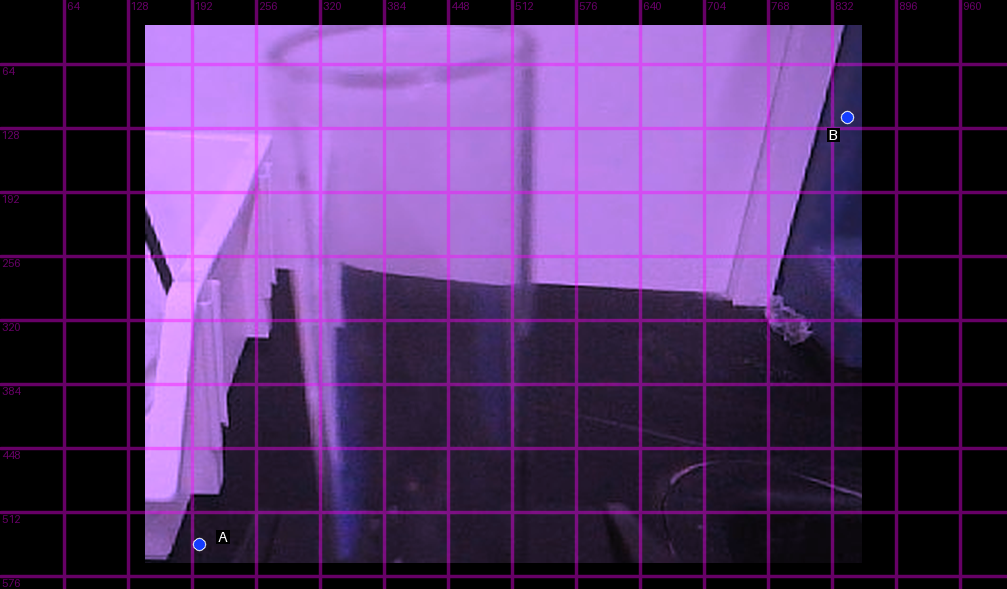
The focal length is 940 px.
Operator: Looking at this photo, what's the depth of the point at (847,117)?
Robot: 0.551 metres
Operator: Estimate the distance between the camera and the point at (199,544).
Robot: 0.387 metres
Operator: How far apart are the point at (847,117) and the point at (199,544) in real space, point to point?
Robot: 0.415 metres
